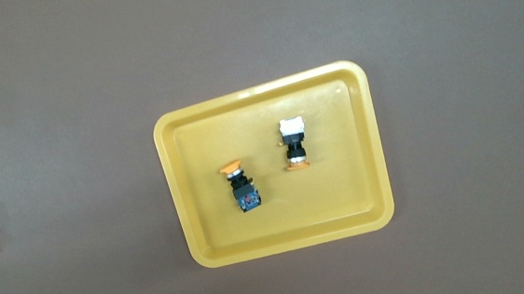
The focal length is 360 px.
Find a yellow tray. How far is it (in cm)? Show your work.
Location: (338, 198)
Opposite edges: (173, 199), (379, 139)
Size in pixels = √((379 − 173)² + (199 − 139)²) = 215 px
Actual size ≈ 33.0 cm
Depth = focal length × actual size / size in pixels = 360 × 33.0 / 215 = 55.3 cm
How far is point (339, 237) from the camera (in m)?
0.571
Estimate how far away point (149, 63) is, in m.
0.573
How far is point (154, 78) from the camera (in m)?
0.577
